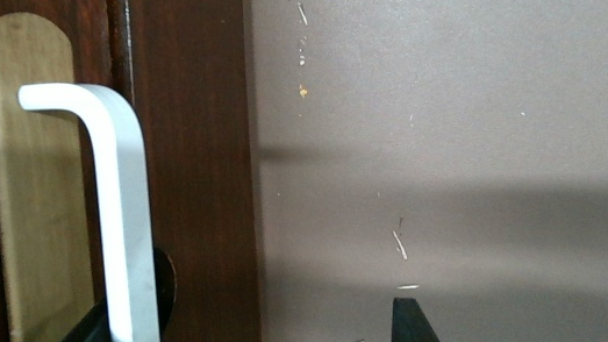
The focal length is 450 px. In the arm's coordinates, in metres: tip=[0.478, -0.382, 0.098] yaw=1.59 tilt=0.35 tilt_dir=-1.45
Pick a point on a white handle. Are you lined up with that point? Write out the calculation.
White handle: at (108, 118)
Where the gripper would land: (333, 222)
Error right in the image ≈ -0.021 m
Error up in the image ≈ 0.072 m
Image right, in the arm's axes = (cos(yaw), sin(yaw)) = (cos(1.59), sin(1.59)) = (-0.019, 1.000)
Image up, in the arm's axes = (-sin(yaw), cos(yaw)) = (-1.000, -0.019)
Move = error right · image right + error up · image up = -0.021 · (-0.019, 1.000) + 0.072 · (-1.000, -0.019) = (-0.072, -0.022) m
New position = tip + move = (0.478, -0.382) + (-0.072, -0.022) = (0.406, -0.404) m
Length of the move = √((-0.072)² + (-0.022)²) = 0.075 m
Lined up (within 0.02 m)? 0.075 ≥ 0.02, so no
